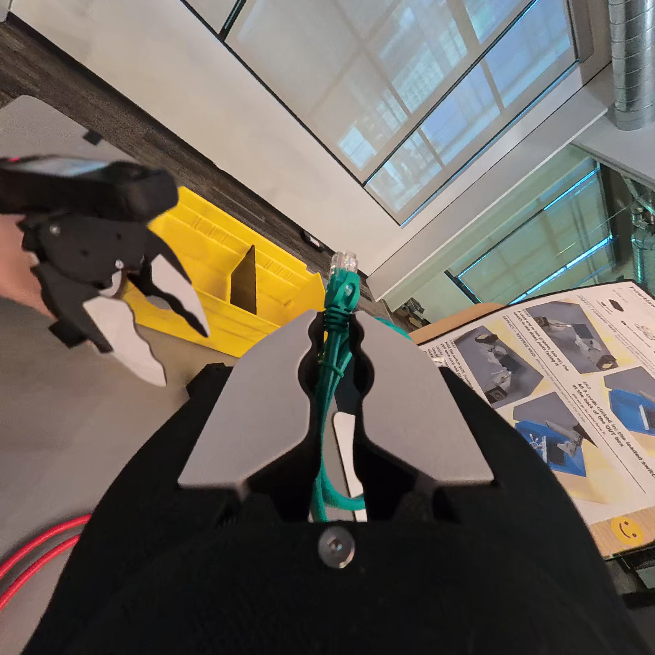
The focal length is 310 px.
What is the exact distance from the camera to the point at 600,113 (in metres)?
2.602

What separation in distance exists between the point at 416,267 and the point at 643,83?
84.62 inches

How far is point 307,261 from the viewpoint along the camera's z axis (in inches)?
116.34

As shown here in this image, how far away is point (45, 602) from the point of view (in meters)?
0.219

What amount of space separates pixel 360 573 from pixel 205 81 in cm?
298.0

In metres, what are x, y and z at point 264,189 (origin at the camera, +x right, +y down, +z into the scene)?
(-0.570, -1.279, 2.904)

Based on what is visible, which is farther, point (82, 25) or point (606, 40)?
point (606, 40)

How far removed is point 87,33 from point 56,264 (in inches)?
110.21

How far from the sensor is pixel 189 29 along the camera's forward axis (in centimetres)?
205.7

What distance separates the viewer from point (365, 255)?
3718 millimetres

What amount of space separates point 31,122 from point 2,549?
572 millimetres

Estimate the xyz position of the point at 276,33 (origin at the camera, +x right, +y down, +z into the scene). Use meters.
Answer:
(-0.348, -2.061, 2.209)

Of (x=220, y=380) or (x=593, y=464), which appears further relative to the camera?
(x=593, y=464)

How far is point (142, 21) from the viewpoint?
199.1 cm

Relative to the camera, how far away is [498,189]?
3067 millimetres

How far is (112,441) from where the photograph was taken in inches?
12.01

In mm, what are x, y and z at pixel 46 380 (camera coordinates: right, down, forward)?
(-260, 49, 299)

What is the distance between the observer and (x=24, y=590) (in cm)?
21.7

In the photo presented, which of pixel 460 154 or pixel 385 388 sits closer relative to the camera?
pixel 385 388

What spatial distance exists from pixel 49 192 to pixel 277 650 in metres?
0.257

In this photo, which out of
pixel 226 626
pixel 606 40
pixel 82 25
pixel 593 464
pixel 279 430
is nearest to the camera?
pixel 226 626

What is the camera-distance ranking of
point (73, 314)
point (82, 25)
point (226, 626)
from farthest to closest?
point (82, 25) > point (73, 314) > point (226, 626)

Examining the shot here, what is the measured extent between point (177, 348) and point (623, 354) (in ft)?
1.969
